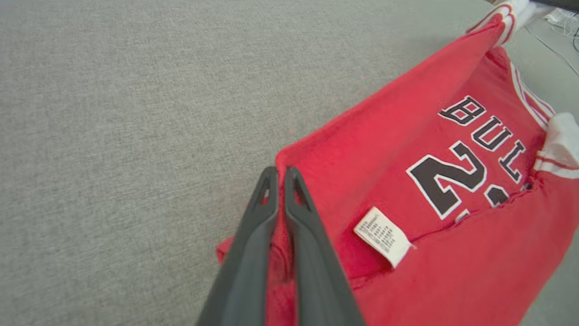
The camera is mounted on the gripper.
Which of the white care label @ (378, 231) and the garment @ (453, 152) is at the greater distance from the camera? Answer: The garment
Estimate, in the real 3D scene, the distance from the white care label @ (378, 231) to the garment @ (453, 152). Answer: 11.7 centimetres
